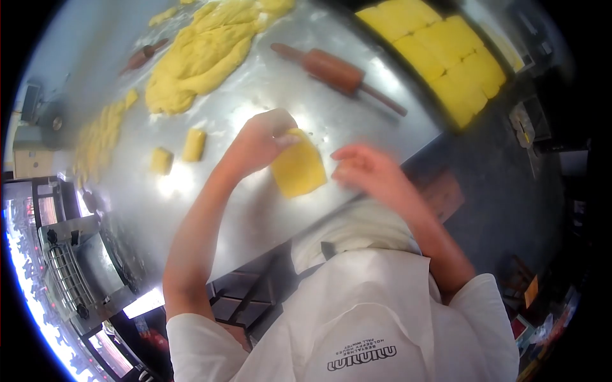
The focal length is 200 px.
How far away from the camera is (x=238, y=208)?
0.431 m

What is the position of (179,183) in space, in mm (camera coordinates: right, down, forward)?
(-336, -6, 458)

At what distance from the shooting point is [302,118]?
0.400 metres

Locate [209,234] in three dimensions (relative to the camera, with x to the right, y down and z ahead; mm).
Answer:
(-150, 79, 284)

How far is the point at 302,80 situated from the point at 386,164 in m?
0.269

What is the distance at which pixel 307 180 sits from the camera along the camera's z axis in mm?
394

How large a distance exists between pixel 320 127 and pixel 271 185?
0.526 ft

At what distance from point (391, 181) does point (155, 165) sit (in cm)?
60.6

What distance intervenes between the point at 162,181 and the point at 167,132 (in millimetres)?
143

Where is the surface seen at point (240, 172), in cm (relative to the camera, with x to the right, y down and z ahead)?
(-8.9, -2.0, 27.0)

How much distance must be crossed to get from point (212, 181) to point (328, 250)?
0.261 meters

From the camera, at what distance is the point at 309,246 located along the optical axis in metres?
0.472

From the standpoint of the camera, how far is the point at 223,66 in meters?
0.382

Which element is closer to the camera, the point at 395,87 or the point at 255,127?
the point at 255,127

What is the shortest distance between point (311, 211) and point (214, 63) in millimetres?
421

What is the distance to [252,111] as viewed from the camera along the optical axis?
0.404m

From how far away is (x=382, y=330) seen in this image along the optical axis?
0.168 metres

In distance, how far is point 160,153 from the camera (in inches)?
17.99

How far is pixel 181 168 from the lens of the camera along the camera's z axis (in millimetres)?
452
